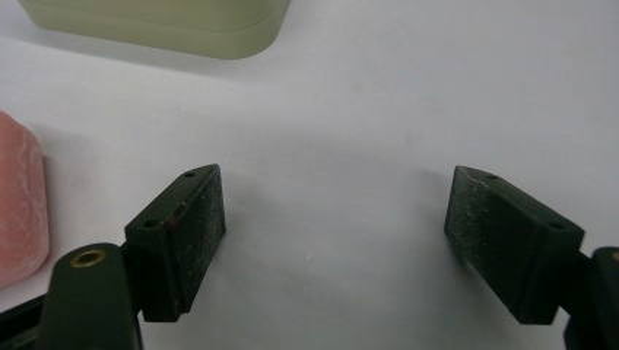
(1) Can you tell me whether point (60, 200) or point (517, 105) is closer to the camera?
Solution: point (60, 200)
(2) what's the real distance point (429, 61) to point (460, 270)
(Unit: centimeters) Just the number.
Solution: 9.0
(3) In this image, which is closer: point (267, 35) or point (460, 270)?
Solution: point (460, 270)
